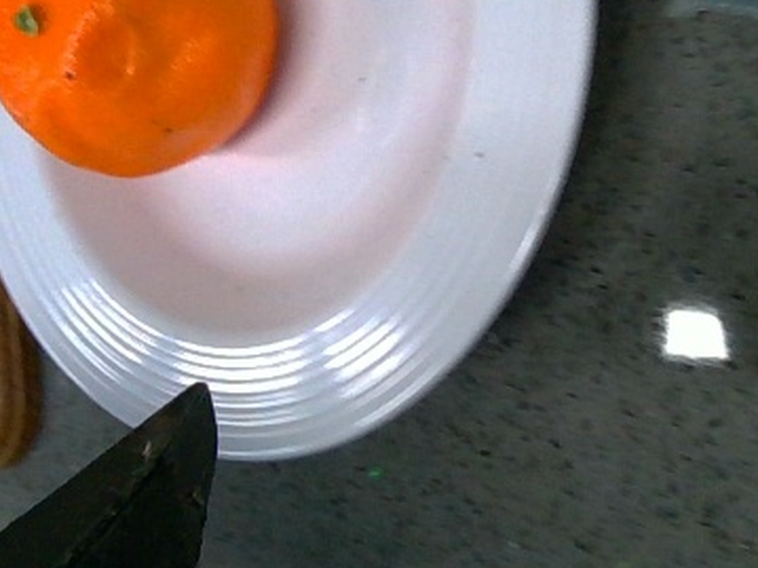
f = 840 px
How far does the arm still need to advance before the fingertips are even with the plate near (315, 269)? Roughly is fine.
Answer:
~11 cm.
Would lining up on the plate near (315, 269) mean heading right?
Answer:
No.
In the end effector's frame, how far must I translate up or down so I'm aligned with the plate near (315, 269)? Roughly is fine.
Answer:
Down: 5 cm.
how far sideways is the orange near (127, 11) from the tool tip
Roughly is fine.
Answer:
Left: 9 cm.
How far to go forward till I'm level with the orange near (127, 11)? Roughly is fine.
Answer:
~12 cm.
